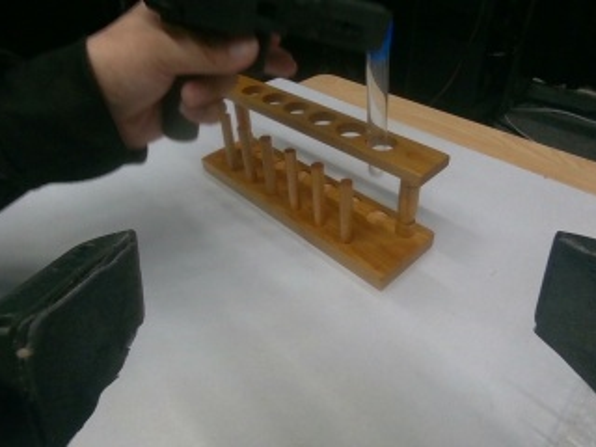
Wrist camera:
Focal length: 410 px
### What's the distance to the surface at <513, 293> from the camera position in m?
0.291

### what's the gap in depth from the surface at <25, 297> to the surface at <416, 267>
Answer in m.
0.253

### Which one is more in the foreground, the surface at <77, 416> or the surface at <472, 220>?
surface at <77, 416>

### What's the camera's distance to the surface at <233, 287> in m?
0.311

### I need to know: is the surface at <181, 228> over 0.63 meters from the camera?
no

